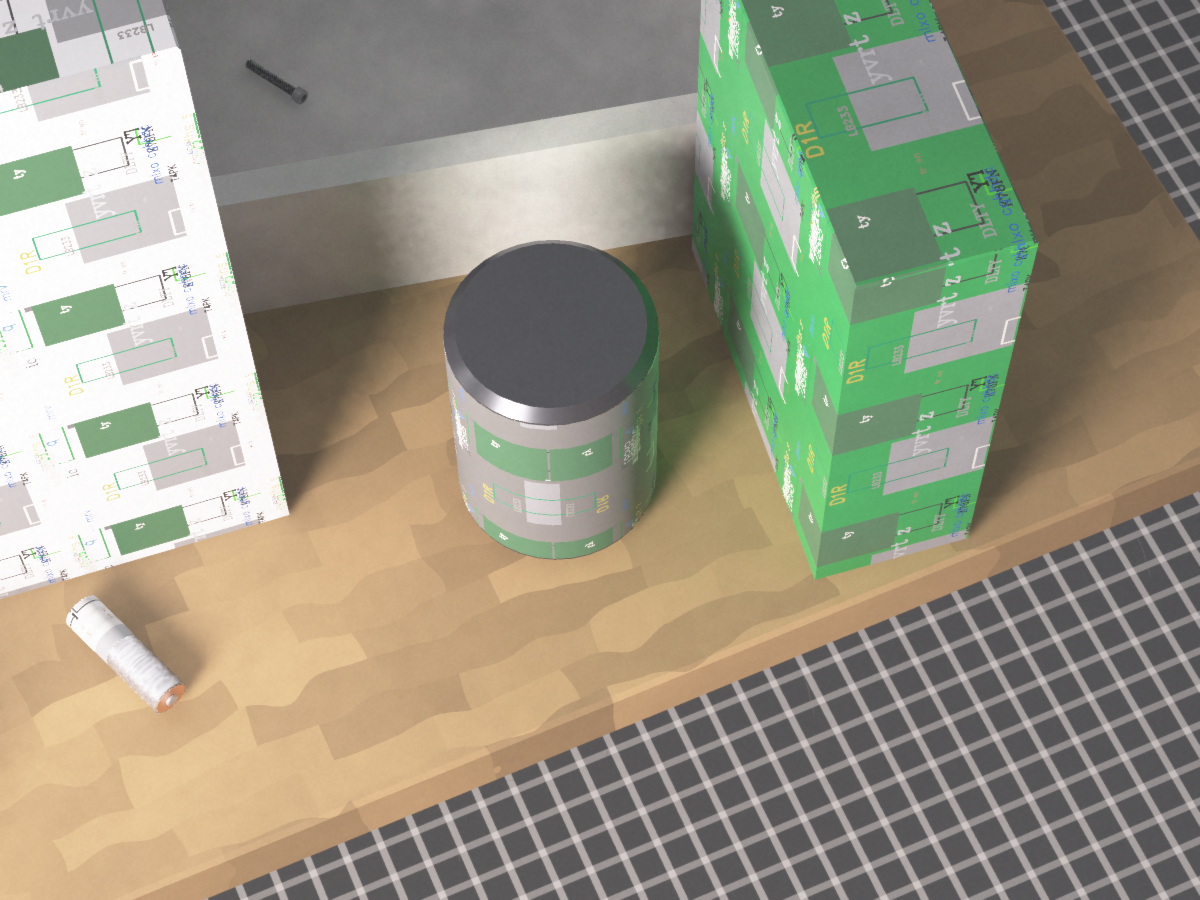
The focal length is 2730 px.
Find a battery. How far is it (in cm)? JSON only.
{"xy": [125, 654], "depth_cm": 98.1}
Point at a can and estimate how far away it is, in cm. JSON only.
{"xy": [554, 397], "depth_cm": 92.0}
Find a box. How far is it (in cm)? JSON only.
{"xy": [858, 263], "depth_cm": 83.6}
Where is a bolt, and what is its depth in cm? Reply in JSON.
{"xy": [278, 82], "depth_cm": 111.0}
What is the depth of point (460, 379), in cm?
92.8
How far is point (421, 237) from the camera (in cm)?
104.5
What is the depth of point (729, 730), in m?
2.003
